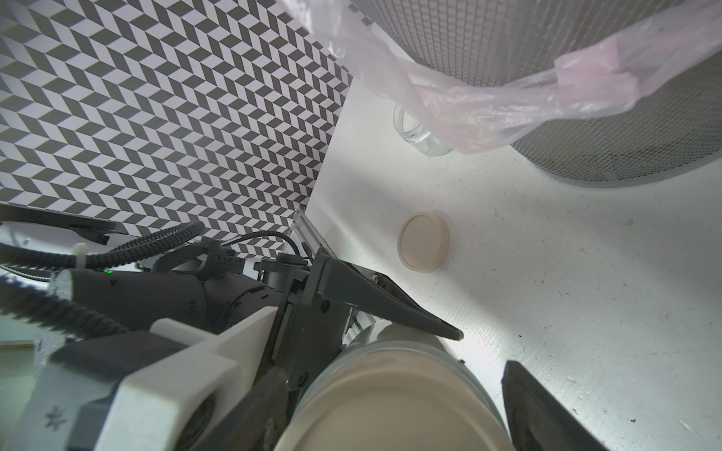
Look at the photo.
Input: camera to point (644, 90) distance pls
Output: 7.7 cm
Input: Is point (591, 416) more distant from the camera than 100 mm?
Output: yep
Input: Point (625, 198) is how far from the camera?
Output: 21.7 cm
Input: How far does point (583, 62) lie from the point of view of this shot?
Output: 8.4 cm
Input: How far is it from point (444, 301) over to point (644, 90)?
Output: 27.1 cm
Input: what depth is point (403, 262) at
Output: 36.4 cm
